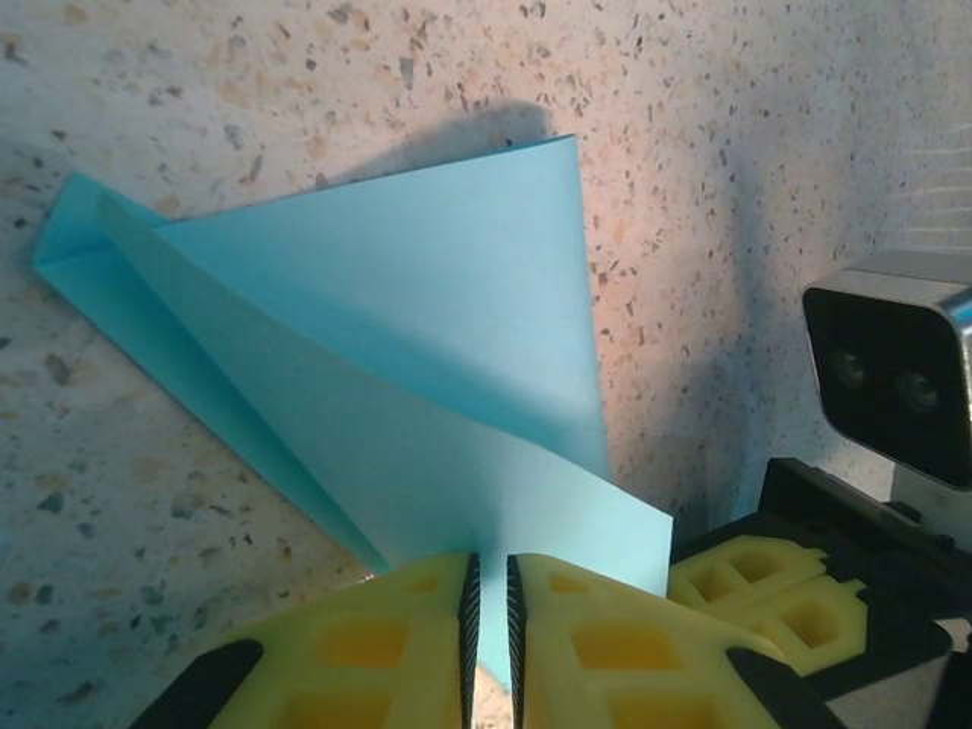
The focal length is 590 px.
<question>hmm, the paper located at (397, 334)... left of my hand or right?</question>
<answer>left</answer>
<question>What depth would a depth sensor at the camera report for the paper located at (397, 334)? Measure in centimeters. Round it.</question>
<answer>9</answer>
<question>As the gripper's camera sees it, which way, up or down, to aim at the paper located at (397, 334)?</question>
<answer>up</answer>
